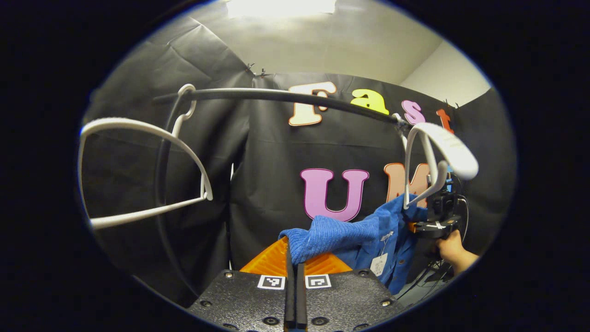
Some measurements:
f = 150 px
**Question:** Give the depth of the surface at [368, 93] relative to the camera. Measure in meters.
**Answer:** 0.670 m

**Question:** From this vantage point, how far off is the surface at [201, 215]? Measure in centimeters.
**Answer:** 42.3 cm

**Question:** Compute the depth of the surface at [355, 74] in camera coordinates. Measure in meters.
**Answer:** 1.541 m

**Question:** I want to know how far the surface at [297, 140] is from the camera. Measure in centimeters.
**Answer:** 67.0 cm

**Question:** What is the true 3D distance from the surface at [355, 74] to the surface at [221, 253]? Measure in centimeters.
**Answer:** 249.3 cm

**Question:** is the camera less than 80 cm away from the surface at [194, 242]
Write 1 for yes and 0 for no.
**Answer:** 1

